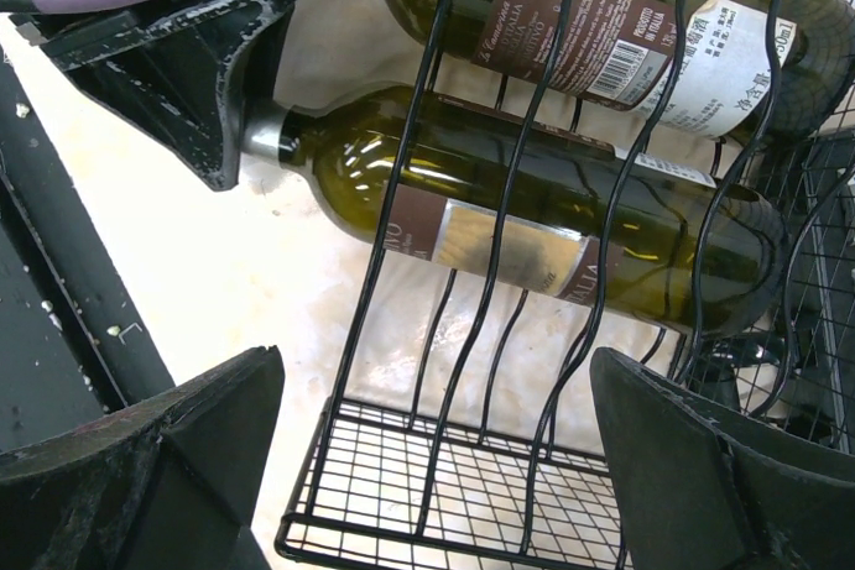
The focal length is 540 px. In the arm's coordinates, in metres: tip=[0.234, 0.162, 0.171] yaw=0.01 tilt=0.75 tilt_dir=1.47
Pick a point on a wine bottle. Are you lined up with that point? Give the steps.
Wine bottle: pixel (334, 145)
Going straight down, the gripper lands at: (407, 286)
Offset right in the picture: about -0.033 m
Offset up in the picture: about 0.069 m
Picture right, in the arm's axes = (cos(yaw), sin(yaw)) = (cos(0.01), sin(0.01)) = (1.000, 0.010)
Picture up, in the arm's axes = (-sin(yaw), cos(yaw)) = (-0.010, 1.000)
Move = offset right * picture right + offset up * picture up = -0.033 * (1.000, 0.010) + 0.069 * (-0.010, 1.000) = (-0.034, 0.069) m
New position = tip + move = (0.234, 0.162) + (-0.034, 0.069) = (0.200, 0.231) m
Length of the move = sqrt((-0.034)^2 + 0.069^2) = 0.077 m
Lined up (within 0.02 m)? 0.077 >= 0.02, so no
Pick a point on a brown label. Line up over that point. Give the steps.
Brown label: pixel (618, 43)
Going straight down, the gripper lands at: (407, 286)
Offset right in the picture: about 0.083 m
Offset up in the picture: about 0.110 m
Picture right, in the arm's axes = (cos(yaw), sin(yaw)) = (cos(0.01), sin(0.01)) = (1.000, 0.010)
Picture up, in the arm's axes = (-sin(yaw), cos(yaw)) = (-0.010, 1.000)
Move = offset right * picture right + offset up * picture up = 0.083 * (1.000, 0.010) + 0.110 * (-0.010, 1.000) = (0.082, 0.111) m
New position = tip + move = (0.234, 0.162) + (0.082, 0.111) = (0.316, 0.273) m
Length of the move = sqrt(0.082^2 + 0.111^2) = 0.138 m
Lined up already (within 0.02 m)? 0.138 >= 0.02, so no
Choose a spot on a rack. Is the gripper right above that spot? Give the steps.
Rack: pixel (403, 467)
Going straight down, the gripper lands at: (407, 286)
Offset right in the picture: about -0.003 m
Offset up in the picture: about -0.112 m
Picture right, in the arm's axes = (cos(yaw), sin(yaw)) = (cos(0.01), sin(0.01)) = (1.000, 0.010)
Picture up, in the arm's axes = (-sin(yaw), cos(yaw)) = (-0.010, 1.000)
Move = offset right * picture right + offset up * picture up = -0.003 * (1.000, 0.010) + (-0.112) * (-0.010, 1.000) = (-0.002, -0.112) m
New position = tip + move = (0.234, 0.162) + (-0.002, -0.112) = (0.232, 0.050) m
Length of the move = sqrt((-0.002)^2 + (-0.112)^2) = 0.112 m
Lined up (within 0.02 m)? 0.112 >= 0.02, so no
